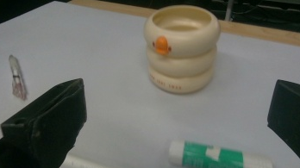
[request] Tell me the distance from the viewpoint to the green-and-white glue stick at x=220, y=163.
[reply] Along the camera's viewing axis, the green-and-white glue stick at x=220, y=163 is 17.9 cm out.
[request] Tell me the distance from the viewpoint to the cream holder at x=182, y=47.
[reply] Along the camera's viewing axis, the cream holder at x=182, y=47 is 22.1 cm out.
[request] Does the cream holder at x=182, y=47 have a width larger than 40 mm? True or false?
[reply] true
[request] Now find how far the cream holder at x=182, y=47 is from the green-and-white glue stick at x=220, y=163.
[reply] The Euclidean distance from the green-and-white glue stick at x=220, y=163 to the cream holder at x=182, y=47 measures 12.8 cm.
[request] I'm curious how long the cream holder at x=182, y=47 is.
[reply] Lengthwise, the cream holder at x=182, y=47 comes in at around 13.1 cm.
